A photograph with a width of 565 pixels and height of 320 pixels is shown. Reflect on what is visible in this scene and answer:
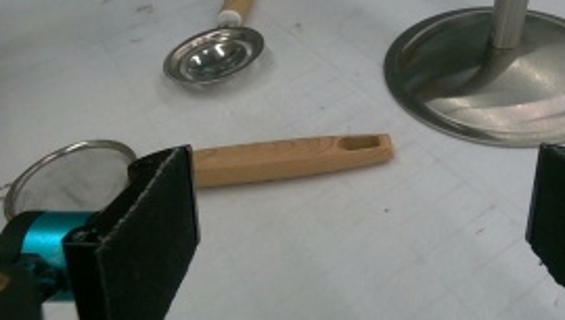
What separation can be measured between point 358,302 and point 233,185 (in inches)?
3.84

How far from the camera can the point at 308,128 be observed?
0.900ft

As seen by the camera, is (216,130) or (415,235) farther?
(216,130)

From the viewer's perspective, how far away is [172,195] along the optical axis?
0.296ft

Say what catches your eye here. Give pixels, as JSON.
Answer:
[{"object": "round mesh strainer", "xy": [68, 168]}]

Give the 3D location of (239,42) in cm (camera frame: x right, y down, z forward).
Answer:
(-3.1, -8.6, 33.5)

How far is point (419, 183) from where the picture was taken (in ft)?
0.751

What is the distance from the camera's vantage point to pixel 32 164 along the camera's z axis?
0.978 feet

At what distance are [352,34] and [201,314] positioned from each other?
232mm

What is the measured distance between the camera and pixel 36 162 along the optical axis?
0.273 m

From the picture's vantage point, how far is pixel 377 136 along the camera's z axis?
241 millimetres

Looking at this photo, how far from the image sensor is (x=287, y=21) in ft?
1.214

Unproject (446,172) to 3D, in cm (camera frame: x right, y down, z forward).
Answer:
(8.6, 0.7, 23.1)

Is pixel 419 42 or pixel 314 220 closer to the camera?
pixel 314 220

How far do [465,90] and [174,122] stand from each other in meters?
0.184

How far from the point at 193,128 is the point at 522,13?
0.686 ft

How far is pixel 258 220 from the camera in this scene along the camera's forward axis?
0.232 m

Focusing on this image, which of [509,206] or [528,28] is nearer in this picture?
[509,206]
